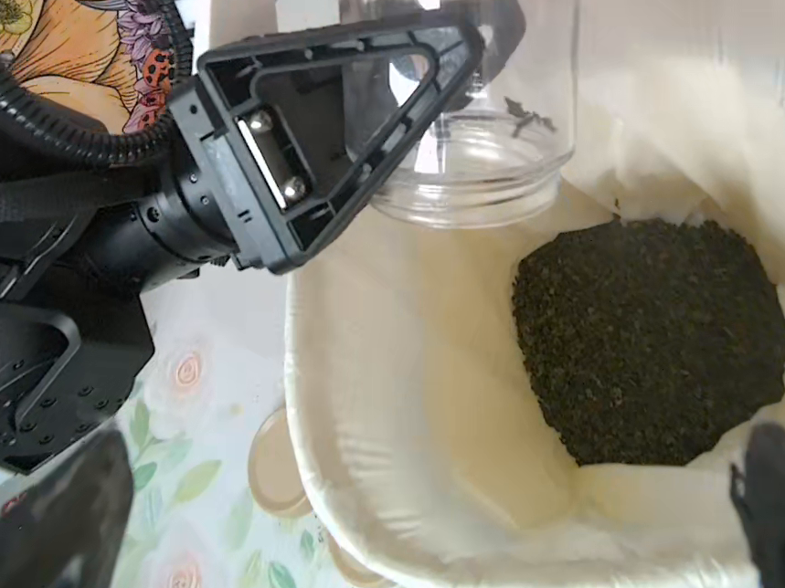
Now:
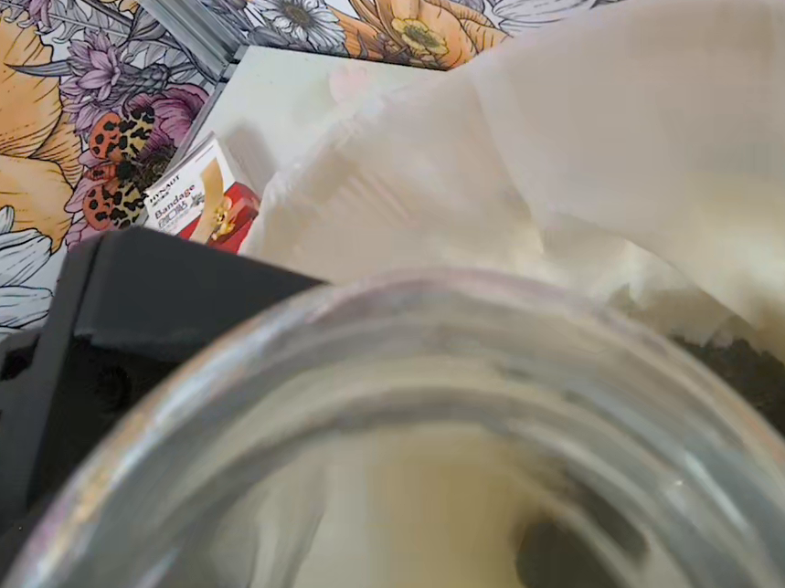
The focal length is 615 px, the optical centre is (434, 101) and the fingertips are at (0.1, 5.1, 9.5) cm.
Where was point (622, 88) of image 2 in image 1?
out of view
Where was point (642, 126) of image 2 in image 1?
[619, 15]
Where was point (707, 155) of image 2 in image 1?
[674, 45]
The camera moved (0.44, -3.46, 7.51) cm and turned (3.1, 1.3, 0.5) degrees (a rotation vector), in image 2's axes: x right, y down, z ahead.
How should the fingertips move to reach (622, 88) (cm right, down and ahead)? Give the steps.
Same point in image 1: out of view, so can't triangulate
Depth: about 23.9 cm
Right of the camera = (x - centre x) * depth / focal length = (622 - 434) * 23.9 / 615 = 7.3 cm
Down from the camera = (y - centre y) * depth / focal length = (88 - 101) * 23.9 / 615 = -0.5 cm
Offset = (right, down, depth) - fingertips = (7.3, -0.5, 23.9) - (0.1, 5.1, 9.5) = (7.2, -5.6, 14.4) cm
If I closed now, would that point be between the fingertips? no
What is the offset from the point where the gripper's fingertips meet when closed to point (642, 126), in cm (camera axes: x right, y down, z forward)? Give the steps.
Same point in image 1: (619, 15)
Lens distortion: small, but non-square pixels can throw off triangulation
Depth: about 24.8 cm
Right of the camera = (x - centre x) * depth / focal length = (642 - 434) * 24.8 / 615 = 8.4 cm
Down from the camera = (y - centre y) * depth / focal length = (126 - 101) * 24.8 / 615 = 1.0 cm
Offset = (right, down, depth) - fingertips = (8.4, 1.0, 24.8) - (0.1, 5.1, 9.5) = (8.3, -4.1, 15.3) cm
If I closed now, would that point be between the fingertips? no
